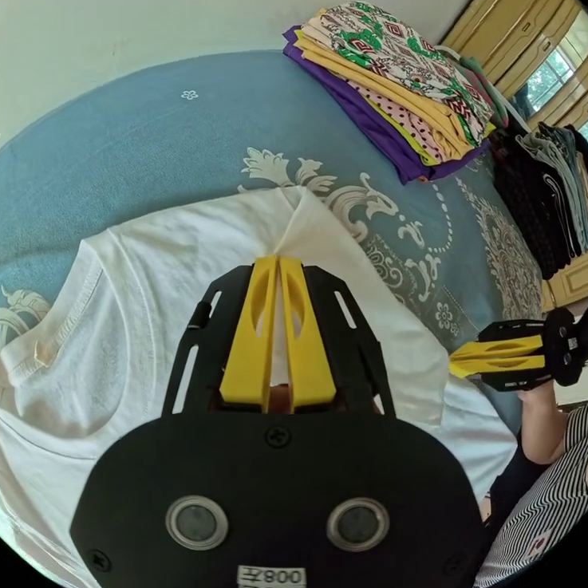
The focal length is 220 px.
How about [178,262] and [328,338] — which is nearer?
[328,338]

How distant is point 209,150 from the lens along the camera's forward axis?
0.204 meters

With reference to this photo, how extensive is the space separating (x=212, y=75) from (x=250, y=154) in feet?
0.644

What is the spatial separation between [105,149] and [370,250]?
333 mm

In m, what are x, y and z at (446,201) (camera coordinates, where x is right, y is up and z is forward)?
(0.287, 0.162, 0.339)

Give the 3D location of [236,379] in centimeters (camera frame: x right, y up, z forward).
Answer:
(-1.8, -2.7, 6.8)

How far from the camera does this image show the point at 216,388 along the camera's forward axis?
0.065 metres

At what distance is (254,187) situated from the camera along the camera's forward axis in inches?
8.45

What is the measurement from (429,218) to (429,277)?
0.105 m

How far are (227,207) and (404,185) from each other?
0.279 m

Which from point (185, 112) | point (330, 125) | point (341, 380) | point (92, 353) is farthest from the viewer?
point (330, 125)

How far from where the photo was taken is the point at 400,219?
0.924 ft

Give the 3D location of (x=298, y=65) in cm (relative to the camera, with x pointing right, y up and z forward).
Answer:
(1.9, 45.6, 30.3)

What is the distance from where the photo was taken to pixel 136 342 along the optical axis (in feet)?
0.473

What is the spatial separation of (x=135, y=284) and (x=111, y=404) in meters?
0.099

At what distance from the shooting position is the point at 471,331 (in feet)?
0.920

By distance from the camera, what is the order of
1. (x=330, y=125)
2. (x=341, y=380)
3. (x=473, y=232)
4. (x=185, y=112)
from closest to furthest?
(x=341, y=380), (x=185, y=112), (x=330, y=125), (x=473, y=232)

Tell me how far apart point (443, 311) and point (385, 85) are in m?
0.331

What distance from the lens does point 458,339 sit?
10.56 inches

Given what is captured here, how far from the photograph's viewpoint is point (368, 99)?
0.262 meters

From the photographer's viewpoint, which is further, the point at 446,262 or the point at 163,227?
the point at 446,262

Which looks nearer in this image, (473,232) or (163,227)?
(163,227)

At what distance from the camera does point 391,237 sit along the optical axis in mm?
267
